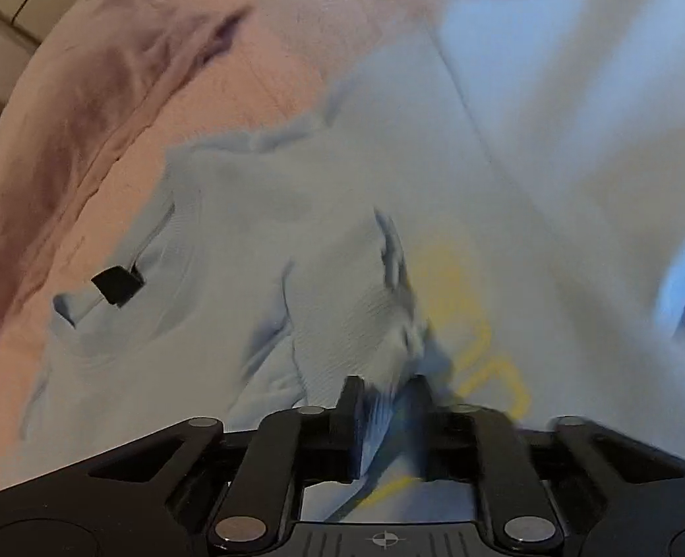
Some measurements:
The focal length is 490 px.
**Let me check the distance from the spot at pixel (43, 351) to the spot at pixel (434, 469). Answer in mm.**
378

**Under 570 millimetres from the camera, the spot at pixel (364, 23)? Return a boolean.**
true

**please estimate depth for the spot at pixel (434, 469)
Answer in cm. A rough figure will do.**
9

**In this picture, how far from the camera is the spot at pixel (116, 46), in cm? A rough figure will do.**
38

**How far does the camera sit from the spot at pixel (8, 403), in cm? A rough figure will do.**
38

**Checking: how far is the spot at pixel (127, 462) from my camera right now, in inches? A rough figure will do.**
3

